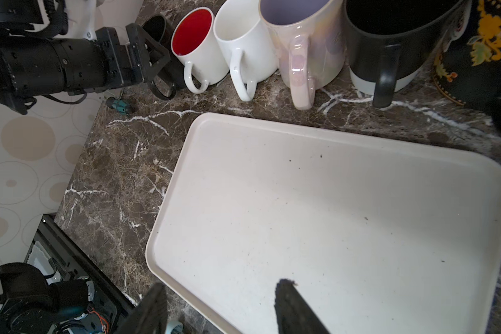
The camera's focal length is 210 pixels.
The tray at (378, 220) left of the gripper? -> No.
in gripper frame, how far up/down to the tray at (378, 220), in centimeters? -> Down by 6 cm.
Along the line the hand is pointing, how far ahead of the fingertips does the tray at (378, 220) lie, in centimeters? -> Approx. 12 cm.
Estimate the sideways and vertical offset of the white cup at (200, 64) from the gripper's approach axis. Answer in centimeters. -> Left by 3 cm / up by 8 cm.
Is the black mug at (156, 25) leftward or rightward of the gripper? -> Left.
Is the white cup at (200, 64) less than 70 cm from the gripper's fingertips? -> Yes.
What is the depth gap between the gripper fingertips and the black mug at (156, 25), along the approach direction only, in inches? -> Approx. 15 in.
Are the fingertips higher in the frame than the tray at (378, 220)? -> No.
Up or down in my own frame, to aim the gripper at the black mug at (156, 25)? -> Up.
